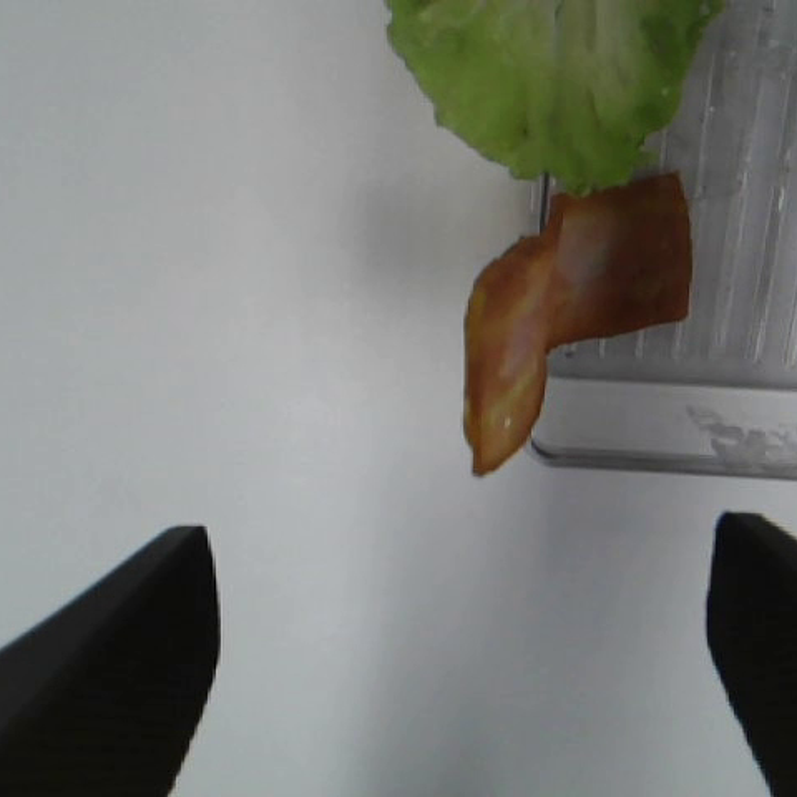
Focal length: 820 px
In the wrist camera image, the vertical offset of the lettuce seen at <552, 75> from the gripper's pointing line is 0.067 m up.
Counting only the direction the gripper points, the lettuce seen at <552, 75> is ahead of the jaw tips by 0.087 m.
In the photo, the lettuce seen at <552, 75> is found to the right of the gripper.
